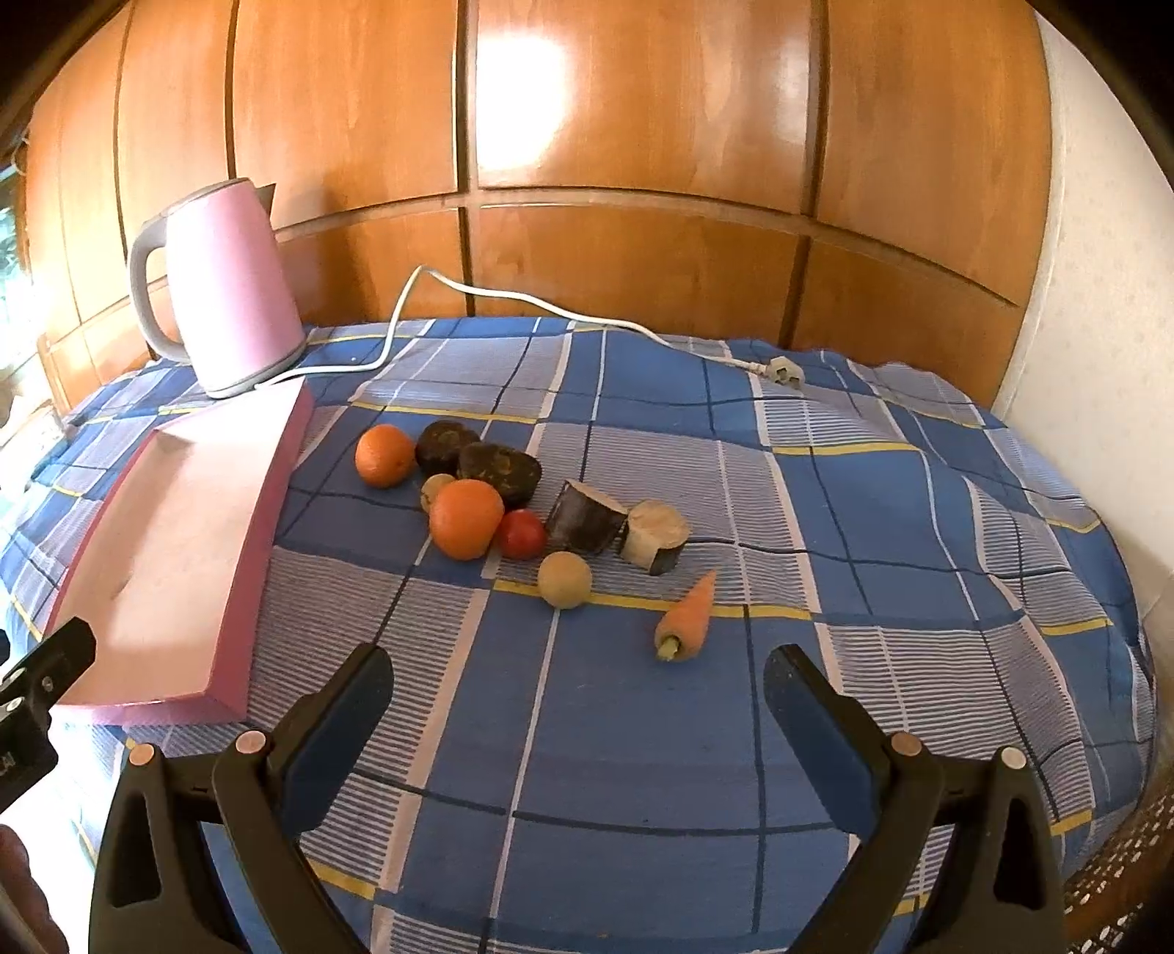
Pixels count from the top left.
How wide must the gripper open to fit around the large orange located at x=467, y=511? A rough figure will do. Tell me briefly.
roughly 34 millimetres

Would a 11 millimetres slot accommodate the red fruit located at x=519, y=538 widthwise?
No.

